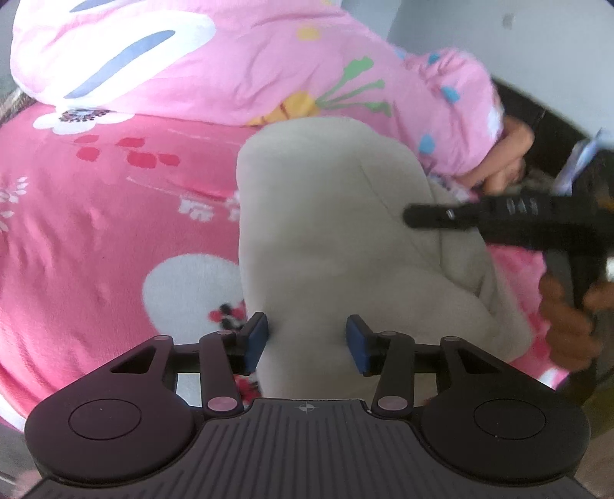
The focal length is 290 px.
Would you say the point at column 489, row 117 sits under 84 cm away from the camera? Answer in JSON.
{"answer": true}
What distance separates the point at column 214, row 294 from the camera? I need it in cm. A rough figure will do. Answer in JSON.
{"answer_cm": 21}
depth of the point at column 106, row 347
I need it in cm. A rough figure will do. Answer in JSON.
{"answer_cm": 15}
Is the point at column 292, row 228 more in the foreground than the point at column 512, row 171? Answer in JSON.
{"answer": true}
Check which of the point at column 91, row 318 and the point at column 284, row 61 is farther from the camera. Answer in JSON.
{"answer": "point at column 284, row 61"}
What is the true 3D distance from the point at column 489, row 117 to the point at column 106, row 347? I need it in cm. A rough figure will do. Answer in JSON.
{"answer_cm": 76}
